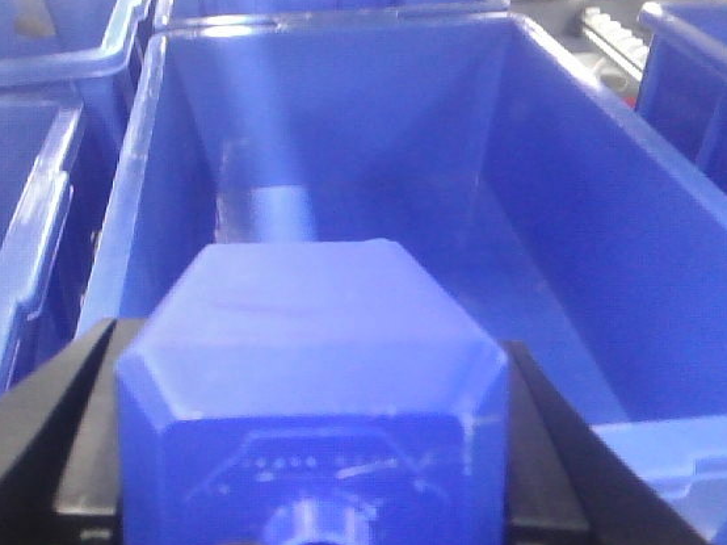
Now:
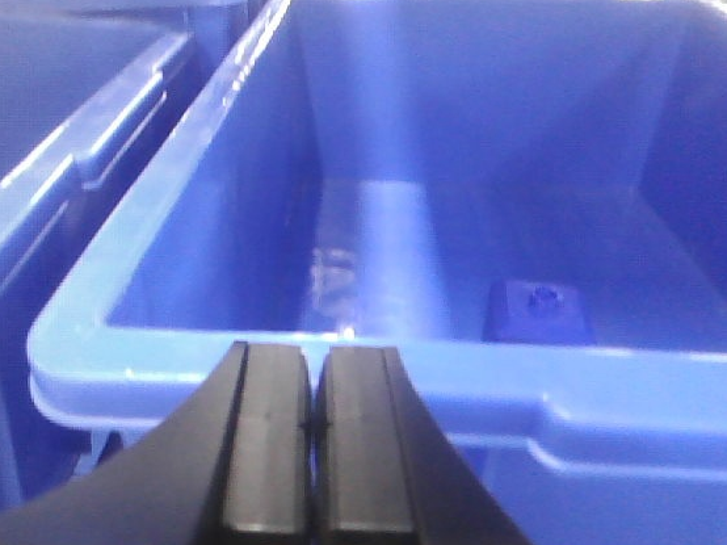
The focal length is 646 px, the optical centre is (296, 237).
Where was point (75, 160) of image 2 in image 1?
[18, 302]
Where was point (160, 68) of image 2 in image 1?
[63, 166]
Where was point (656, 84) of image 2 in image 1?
[487, 89]
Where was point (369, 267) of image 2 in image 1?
hidden
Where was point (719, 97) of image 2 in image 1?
[532, 110]
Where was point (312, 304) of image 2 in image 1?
hidden
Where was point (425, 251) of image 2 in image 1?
hidden
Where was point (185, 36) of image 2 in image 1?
[77, 112]
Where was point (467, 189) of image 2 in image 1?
[344, 188]
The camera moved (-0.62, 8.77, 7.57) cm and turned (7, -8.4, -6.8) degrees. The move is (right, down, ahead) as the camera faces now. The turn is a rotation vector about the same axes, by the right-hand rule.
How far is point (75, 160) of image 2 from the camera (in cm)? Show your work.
Match in image 1: (18, 302)
Lens distortion: small
Corrected for the turn = (18, 302) rotated by (-7, 8.4, 6.8) degrees = (111, 351)
Shift in y = 351 − 160 = 191 px
Pixels from centre = 351 − 237 = 114 px
Depth = (focal length × move down − pixels from centre × move ahead) / shift = (646 × 8.77 − 114 × 7.57) / 191 = (5665.42 − 862.98) / 191 = 4802.44 / 191 = 25.1 cm
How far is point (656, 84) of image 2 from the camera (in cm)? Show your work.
Match in image 1: (487, 89)
Lens distortion: small
Corrected for the turn = (487, 89) rotated by (-7, 8.4, 6.8) degrees = (603, 194)
Shift in y = 194 − 84 = 110 px
Pixels from centre = 194 − 237 = -43 px
Depth = (focal length × move down − pixels from centre × move ahead) / shift = (646 × 8.77 − (-43) × 7.57) / 110 = (5665.42 − (-325.51)) / 110 = 5990.93 / 110 = 54.5 cm
